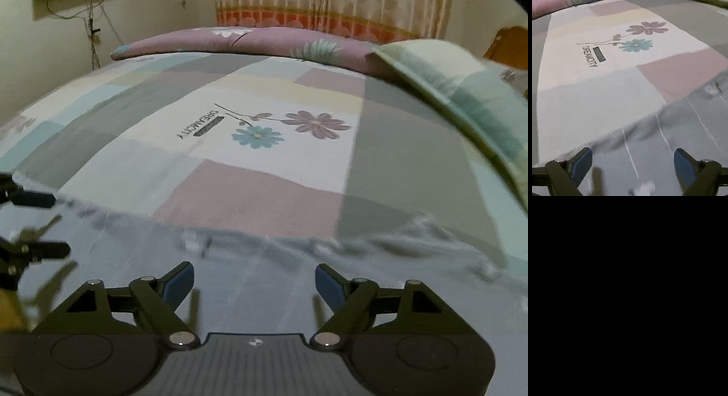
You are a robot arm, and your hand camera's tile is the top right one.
Question: Say how far pixel (653, 84) is from the grey garment near (684, 139). Use cm. No need to be exact.
Answer: About 11 centimetres, straight-line.

Question: Of the grey garment near (684, 139) and pixel (617, 191), is the latter farther from the camera? (Y/N)
Answer: N

Question: Estimate how far from the lens pixel (594, 80) is. Use cm. No need to be exact.
Answer: Pixel (594, 80) sits about 29 centimetres away.

Question: Need to know the nearer one: pixel (660, 14) or pixel (611, 65).
Answer: Pixel (611, 65) is in front.

Question: Pixel (676, 144) is how far from the camera? Use cm. No need to be exact.
Answer: I'd estimate 18 centimetres.

Question: Estimate the distance from the camera to pixel (660, 120). Use cm. No need to be exact.
Answer: 21 centimetres.

